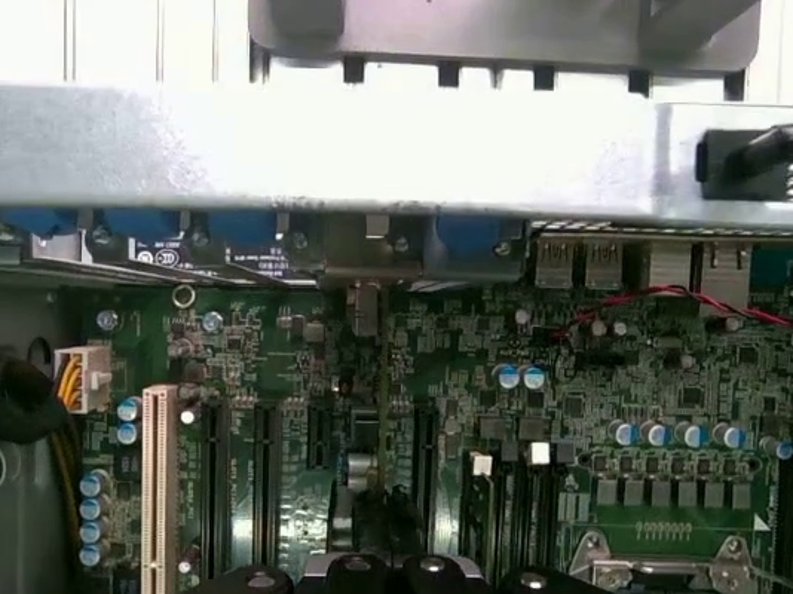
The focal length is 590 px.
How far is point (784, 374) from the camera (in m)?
0.226
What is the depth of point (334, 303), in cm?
22.8
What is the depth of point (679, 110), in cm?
7.6
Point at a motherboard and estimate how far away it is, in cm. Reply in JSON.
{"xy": [570, 429], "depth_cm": 22.8}
